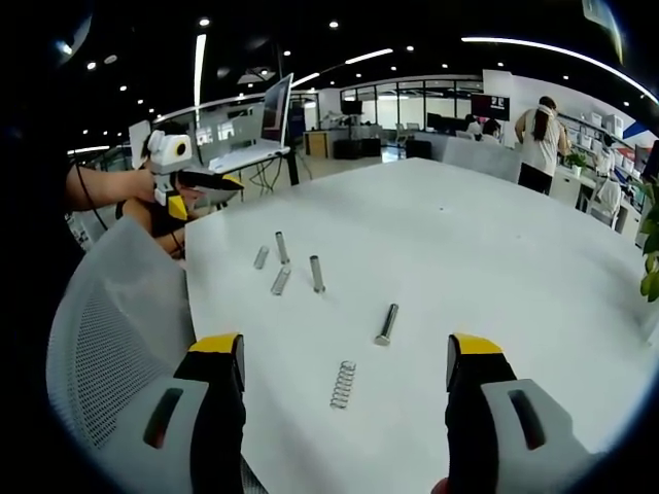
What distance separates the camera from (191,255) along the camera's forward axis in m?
0.417

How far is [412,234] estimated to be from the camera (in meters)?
0.427

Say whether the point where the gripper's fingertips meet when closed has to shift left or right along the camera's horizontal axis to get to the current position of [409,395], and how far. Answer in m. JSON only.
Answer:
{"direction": "right", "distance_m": 0.065}

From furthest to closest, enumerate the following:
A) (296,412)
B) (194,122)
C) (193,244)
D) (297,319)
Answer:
(194,122) → (193,244) → (297,319) → (296,412)

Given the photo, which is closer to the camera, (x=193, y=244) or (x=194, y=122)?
(x=193, y=244)

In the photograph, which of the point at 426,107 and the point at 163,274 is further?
the point at 426,107

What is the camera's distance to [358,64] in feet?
13.755

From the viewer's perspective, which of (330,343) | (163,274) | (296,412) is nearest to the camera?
(296,412)

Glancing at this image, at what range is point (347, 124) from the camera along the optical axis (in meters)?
4.835

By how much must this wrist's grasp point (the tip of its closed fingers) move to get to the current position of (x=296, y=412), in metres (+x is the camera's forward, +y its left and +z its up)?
(0.035, 0.045, -0.102)

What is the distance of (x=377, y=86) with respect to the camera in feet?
15.866

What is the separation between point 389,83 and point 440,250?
6.212 metres

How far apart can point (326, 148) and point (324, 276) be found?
4.957 meters

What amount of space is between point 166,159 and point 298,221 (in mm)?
330

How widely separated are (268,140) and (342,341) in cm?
74.4

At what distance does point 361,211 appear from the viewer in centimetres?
53.7

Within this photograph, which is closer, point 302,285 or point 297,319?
point 297,319

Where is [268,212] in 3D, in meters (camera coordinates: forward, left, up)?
(0.583, 0.195, 0.083)

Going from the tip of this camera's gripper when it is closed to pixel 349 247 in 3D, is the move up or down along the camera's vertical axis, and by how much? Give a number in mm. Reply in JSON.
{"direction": "up", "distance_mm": 53}

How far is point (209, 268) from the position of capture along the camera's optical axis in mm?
374

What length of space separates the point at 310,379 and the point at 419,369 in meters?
0.115

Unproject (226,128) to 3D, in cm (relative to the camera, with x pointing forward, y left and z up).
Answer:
(438.5, 280.3, 285.5)

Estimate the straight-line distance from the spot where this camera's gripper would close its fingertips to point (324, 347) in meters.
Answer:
0.119

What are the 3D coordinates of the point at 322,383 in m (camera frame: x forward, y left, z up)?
(0.189, 0.016, -0.144)

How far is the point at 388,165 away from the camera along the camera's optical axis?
39.08 inches

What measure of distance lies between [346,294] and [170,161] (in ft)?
1.140

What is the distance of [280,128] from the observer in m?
0.588
